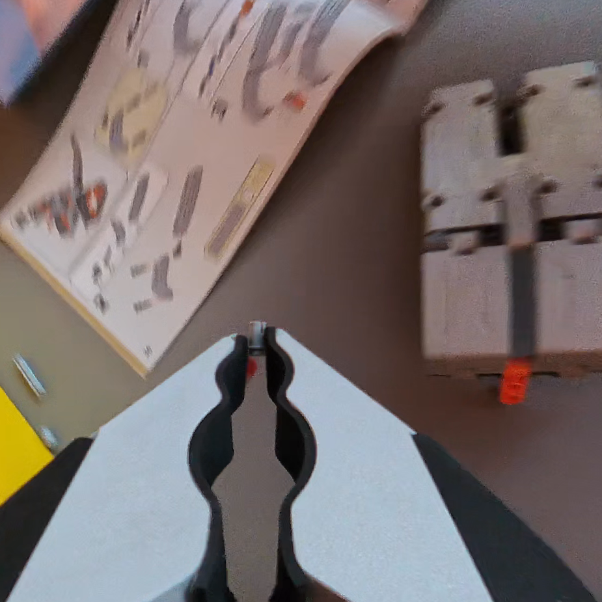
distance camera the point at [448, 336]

Close to 164 millimetres.

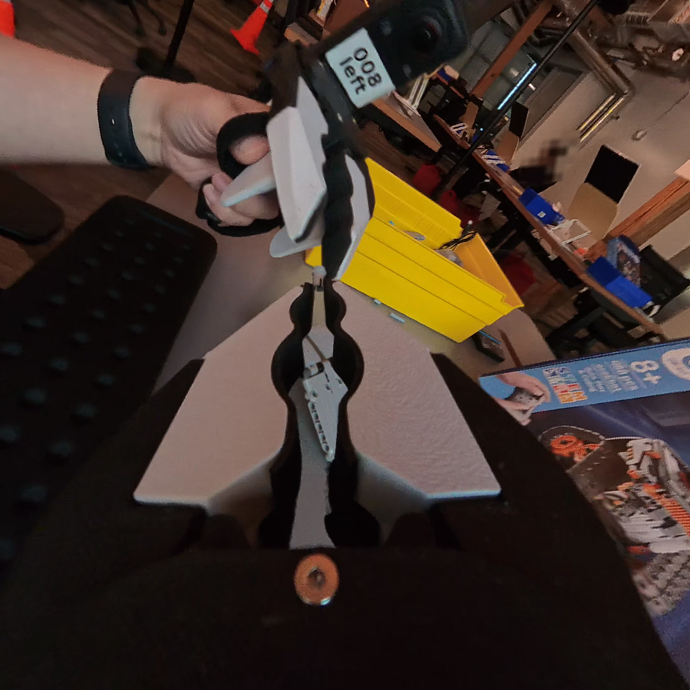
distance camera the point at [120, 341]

Close to 225 millimetres.

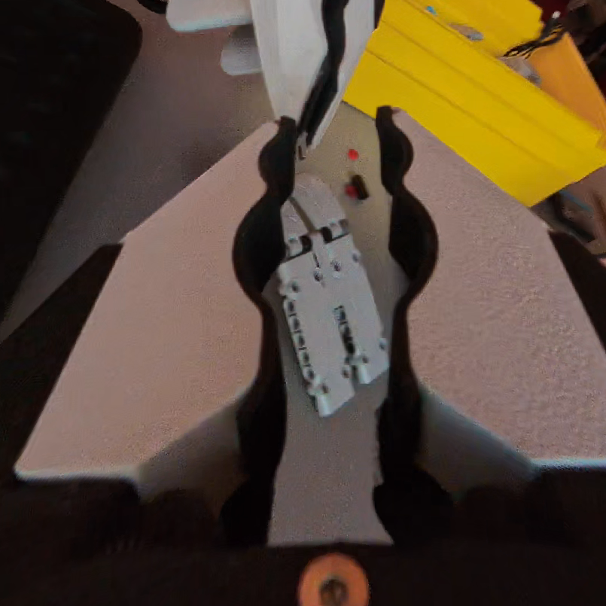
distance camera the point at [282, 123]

Close to 122 millimetres.

